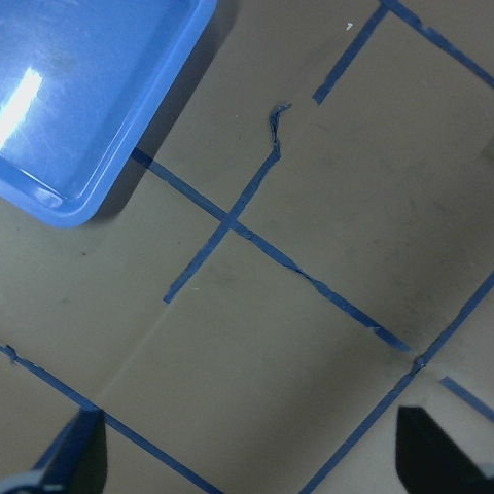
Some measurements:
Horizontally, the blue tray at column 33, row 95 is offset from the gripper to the left.
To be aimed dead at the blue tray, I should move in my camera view up.
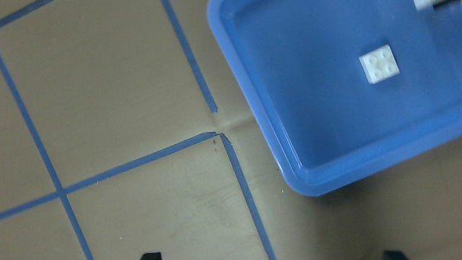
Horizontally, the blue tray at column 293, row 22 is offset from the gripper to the right.
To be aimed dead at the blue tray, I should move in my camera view up.
